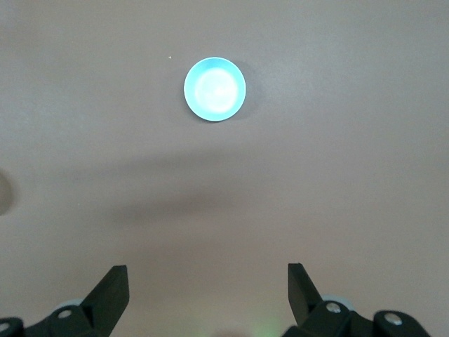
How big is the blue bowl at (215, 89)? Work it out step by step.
Actual size ≈ 12.8 cm
Edges: (214, 57), (214, 121)
Size in pixels = 121 − 57 = 64 px
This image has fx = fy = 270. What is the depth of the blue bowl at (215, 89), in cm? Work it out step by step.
Distance from the camera = focal length × actual size ÷ size in pixels = 270 × 12.8 ÷ 64 = 54.0 cm
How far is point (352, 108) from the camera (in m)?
0.57
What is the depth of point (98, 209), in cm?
62.7
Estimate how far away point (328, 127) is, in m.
0.58
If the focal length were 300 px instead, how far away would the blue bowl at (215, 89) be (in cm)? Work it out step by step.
Distance from the camera = focal length × actual size ÷ size in pixels = 300 × 12.8 ÷ 64 = 60.0 cm
